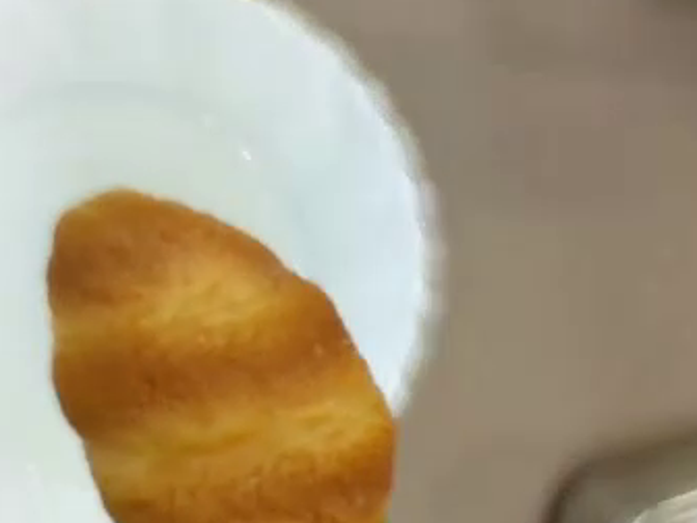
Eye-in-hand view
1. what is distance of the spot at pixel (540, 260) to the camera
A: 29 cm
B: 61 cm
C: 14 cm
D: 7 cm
A
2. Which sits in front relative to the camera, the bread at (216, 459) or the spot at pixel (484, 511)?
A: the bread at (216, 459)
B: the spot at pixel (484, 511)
A
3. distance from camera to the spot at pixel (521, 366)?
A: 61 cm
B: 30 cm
B
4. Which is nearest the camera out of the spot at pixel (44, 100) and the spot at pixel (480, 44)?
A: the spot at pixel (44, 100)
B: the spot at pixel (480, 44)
A
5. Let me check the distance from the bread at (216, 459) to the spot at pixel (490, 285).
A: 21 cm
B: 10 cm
A
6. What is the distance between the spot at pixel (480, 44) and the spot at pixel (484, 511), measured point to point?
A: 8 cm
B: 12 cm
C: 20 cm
C
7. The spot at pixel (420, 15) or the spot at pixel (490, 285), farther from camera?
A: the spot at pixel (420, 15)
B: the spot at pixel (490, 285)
B
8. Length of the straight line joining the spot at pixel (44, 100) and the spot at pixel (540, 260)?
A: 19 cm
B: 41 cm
A
